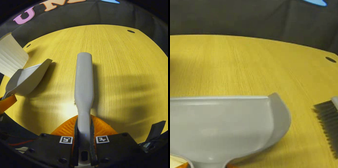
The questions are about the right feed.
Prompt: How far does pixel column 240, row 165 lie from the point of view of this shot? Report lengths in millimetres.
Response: Somewhere near 149 mm.

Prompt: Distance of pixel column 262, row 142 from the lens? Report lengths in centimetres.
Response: Approximately 17.2 cm.

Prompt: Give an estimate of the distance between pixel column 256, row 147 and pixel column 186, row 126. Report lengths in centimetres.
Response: It's about 9.0 cm.

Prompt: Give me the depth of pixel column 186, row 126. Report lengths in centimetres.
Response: The depth is 16.8 cm.

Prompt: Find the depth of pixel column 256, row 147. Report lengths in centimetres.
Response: It's roughly 16.4 cm from the lens.

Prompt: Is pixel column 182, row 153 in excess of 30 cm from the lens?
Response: no

